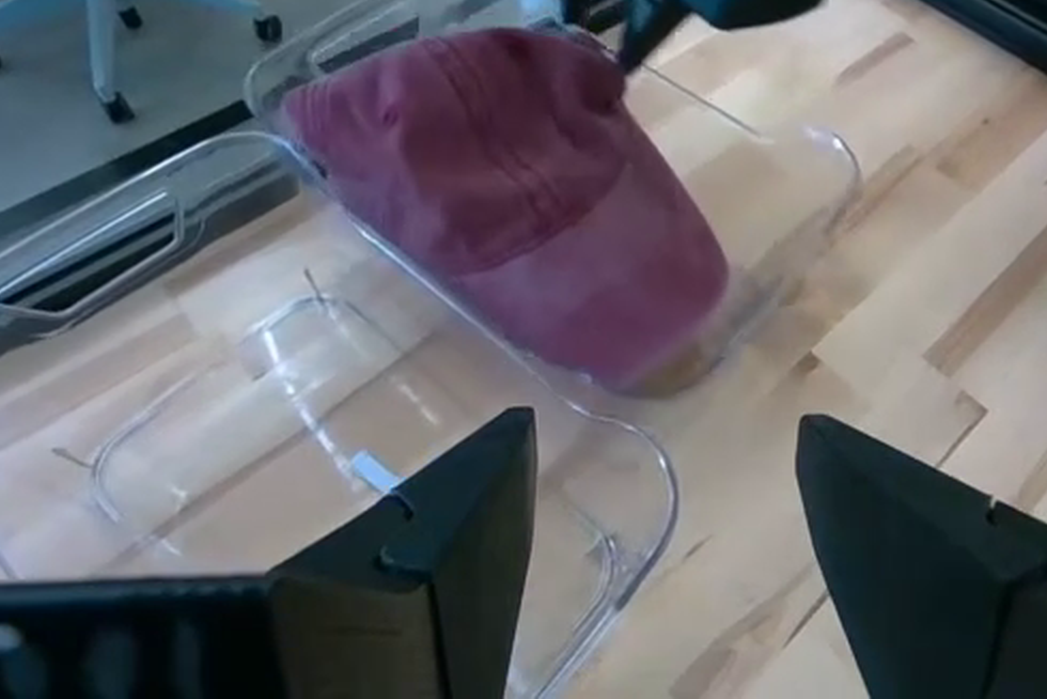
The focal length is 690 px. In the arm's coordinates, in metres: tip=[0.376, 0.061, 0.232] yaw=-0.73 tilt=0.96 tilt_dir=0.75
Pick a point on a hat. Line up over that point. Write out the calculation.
Hat: at (475, 142)
Spot straight below the gripper: (570, 665)
Error right in the picture ≈ -0.057 m
Error up in the picture ≈ 0.193 m
Picture right, in the arm's axes = (cos(yaw), sin(yaw)) = (cos(-0.73), sin(-0.73)) = (0.745, -0.667)
Picture up, in the arm's axes = (-sin(yaw), cos(yaw)) = (0.667, 0.745)
Move = error right × picture right + error up × picture up = -0.057 × (0.745, -0.667) + 0.193 × (0.667, 0.745) = (0.086, 0.182) m
New position = tip + move = (0.376, 0.061) + (0.086, 0.182) = (0.462, 0.243) m
Distance to move = √(0.086² + 0.182²) = 0.201 m
Lined up before moving (within 0.02 m)? 0.201 ≥ 0.02, so no
